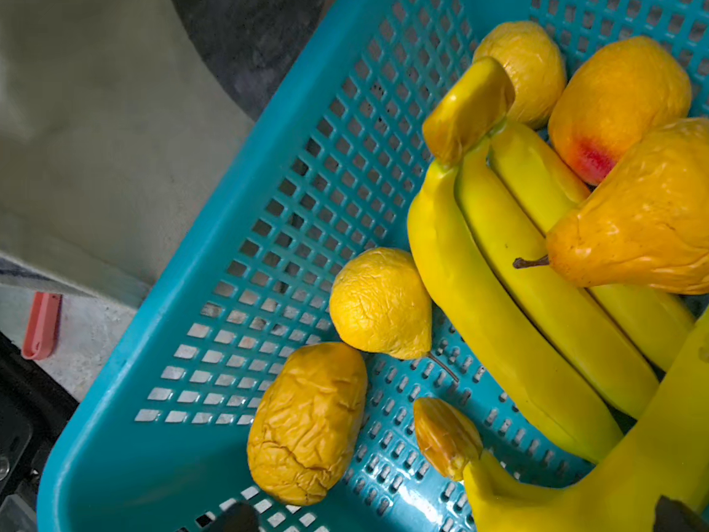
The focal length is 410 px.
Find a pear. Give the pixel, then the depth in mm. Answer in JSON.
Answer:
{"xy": [663, 212], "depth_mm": 134}

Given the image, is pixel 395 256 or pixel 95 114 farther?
pixel 395 256

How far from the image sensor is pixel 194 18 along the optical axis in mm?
182

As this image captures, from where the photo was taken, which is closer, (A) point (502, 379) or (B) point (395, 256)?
(A) point (502, 379)

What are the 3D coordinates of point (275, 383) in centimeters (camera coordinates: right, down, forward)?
(-3.8, 5.8, 23.1)

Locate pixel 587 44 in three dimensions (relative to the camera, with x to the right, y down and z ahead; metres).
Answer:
(0.130, -0.116, 0.214)

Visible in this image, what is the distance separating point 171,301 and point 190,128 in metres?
0.069

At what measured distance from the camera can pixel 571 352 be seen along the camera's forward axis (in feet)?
0.591

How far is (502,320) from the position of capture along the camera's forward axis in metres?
0.193

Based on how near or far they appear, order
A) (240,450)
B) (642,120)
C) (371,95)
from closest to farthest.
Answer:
(642,120) < (371,95) < (240,450)

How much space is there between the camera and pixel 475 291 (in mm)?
197

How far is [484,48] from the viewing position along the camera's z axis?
0.715ft

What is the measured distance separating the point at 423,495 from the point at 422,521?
13 millimetres

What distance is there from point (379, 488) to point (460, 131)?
0.194 meters

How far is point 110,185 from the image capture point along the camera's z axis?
18.6 centimetres

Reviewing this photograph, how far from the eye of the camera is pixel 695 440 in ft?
0.373

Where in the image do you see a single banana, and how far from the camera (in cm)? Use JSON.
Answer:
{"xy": [650, 435], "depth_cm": 12.5}

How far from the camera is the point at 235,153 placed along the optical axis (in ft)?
0.723

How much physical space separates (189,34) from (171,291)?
3.76 inches
